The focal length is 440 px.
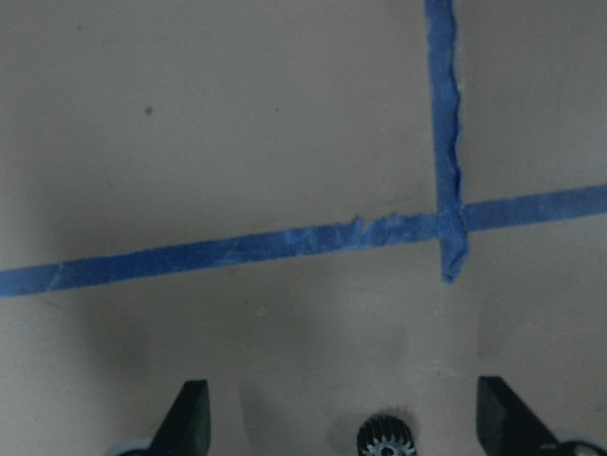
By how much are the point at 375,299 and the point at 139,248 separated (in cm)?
8.5

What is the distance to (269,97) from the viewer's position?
13.9cm

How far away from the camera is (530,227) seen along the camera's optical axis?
150 mm

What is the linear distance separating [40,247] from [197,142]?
0.068 meters

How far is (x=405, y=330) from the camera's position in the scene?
0.527ft

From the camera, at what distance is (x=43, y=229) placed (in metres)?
0.151

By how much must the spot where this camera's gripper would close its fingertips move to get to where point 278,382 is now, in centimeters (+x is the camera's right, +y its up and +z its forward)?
(-2.3, 0.0, 0.7)

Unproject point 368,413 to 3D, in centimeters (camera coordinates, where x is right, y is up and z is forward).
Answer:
(2.4, -7.1, 17.1)

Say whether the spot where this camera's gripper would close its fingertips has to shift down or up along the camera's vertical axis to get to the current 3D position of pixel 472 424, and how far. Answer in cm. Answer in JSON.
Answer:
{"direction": "down", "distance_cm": 1.9}

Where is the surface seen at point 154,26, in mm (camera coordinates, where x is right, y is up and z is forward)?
(-46, 62, 133)

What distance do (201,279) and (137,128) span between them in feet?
0.180

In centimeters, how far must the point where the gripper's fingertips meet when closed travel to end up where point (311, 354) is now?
1.6

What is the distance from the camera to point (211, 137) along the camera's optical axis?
5.59 inches

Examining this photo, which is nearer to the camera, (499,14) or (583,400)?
(499,14)

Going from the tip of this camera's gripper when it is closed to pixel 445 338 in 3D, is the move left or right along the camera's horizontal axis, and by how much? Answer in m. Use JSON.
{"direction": "right", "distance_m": 0.039}

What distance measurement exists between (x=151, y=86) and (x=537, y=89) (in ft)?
0.397

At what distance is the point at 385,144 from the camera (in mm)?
142

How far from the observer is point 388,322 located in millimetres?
160

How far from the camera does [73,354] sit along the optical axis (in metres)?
0.164

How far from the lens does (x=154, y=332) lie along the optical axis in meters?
0.162

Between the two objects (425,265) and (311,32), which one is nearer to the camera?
(311,32)

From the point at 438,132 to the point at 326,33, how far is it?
47 mm

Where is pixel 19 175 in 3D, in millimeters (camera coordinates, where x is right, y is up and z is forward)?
(-95, 18, 146)

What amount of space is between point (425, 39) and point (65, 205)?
128mm
